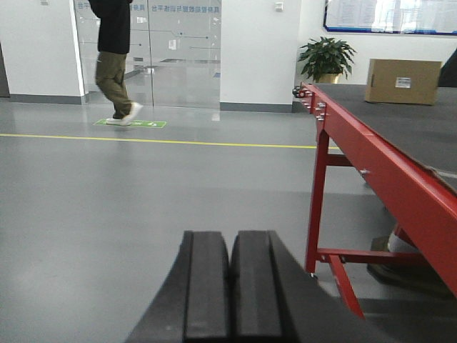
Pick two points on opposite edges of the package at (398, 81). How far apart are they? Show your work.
Physical span ≈ 23.1 cm
Edges: (367, 80), (437, 83)
Span in pixels = √((437 - 367)² + (83 - 80)²) = 70 px
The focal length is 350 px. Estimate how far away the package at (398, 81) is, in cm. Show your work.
Distance = focal length × physical span / span in pixels = 350 × 23.1 / 70 = 115.5 cm
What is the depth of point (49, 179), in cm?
243.9
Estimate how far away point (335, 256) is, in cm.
143.7
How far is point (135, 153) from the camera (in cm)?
301.0
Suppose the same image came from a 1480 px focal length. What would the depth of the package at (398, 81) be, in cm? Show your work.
Distance = focal length × physical span / span in pixels = 1480 × 23.1 / 70 = 488.4 cm
